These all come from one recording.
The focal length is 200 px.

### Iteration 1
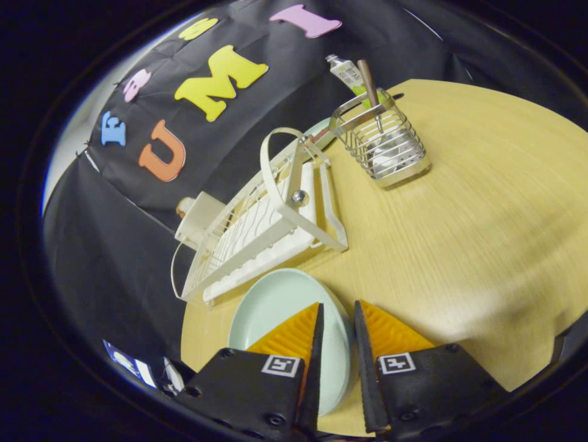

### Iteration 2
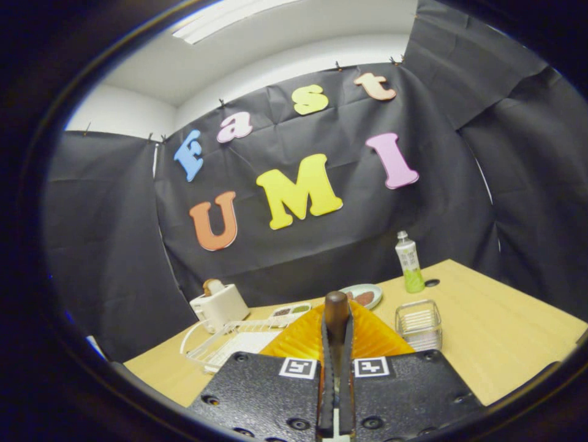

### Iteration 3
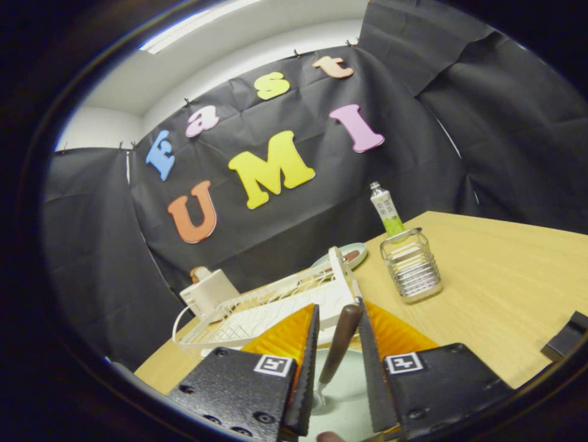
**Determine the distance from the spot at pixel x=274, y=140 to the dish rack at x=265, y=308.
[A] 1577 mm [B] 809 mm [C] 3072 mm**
[B]

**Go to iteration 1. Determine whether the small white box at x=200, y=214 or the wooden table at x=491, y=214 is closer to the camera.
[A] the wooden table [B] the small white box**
[A]

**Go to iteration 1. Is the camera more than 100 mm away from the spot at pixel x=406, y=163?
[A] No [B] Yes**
[B]

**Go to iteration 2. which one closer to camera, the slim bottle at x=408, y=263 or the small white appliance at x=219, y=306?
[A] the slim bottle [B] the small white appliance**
[A]

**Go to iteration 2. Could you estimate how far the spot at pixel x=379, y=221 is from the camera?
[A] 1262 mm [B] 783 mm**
[B]

